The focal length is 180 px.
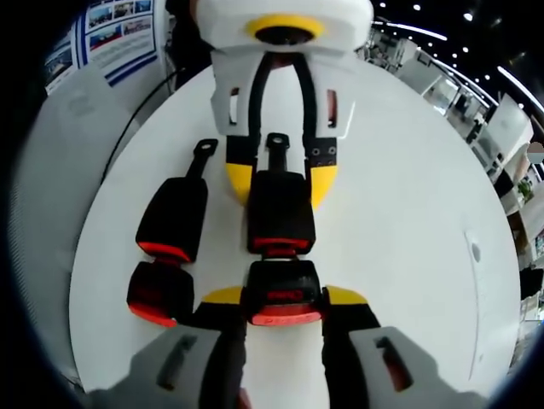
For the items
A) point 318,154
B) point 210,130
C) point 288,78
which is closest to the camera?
point 318,154

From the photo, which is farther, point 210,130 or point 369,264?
point 210,130

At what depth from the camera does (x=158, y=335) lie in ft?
0.319

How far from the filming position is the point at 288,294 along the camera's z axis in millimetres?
104

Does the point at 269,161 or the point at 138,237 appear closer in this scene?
the point at 138,237

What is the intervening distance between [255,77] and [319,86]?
0.130 feet

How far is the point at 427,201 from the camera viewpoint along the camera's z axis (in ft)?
0.641

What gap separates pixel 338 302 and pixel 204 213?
0.411ft

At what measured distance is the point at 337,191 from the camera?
188 mm

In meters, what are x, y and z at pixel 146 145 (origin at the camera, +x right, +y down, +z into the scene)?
(-0.189, -0.089, 0.213)

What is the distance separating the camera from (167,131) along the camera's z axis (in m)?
0.232

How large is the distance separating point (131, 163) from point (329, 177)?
25.2cm

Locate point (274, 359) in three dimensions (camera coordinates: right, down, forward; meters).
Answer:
(0.001, 0.116, 0.100)

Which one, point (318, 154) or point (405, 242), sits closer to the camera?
point (318, 154)

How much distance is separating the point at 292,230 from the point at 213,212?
0.079m

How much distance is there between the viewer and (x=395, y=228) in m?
0.168

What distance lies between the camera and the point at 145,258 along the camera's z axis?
132 millimetres

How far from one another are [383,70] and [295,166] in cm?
146.1

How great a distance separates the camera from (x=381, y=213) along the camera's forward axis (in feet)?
0.581

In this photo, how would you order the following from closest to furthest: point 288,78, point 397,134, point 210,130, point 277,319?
point 277,319 → point 210,130 → point 397,134 → point 288,78

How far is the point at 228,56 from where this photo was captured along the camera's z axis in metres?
0.078

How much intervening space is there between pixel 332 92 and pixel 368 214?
13.3 cm

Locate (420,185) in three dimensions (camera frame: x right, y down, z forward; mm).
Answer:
(233, -31, 212)
